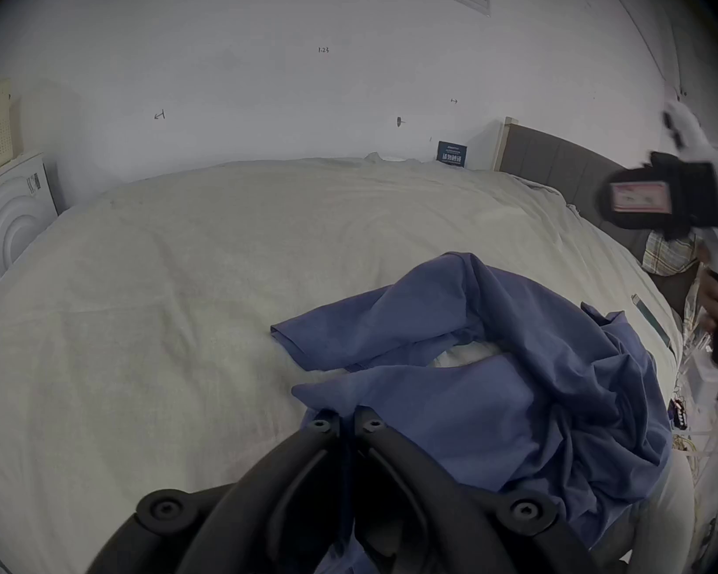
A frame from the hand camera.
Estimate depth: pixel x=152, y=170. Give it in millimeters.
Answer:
713 millimeters.
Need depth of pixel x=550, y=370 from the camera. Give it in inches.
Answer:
6.5 inches.
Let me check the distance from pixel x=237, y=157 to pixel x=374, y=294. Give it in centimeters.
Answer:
93.1 centimeters.
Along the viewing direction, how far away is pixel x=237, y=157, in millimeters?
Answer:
823 millimeters.
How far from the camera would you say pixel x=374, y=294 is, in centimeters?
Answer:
22.0 centimeters.
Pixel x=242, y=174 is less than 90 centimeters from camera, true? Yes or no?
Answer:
Yes.
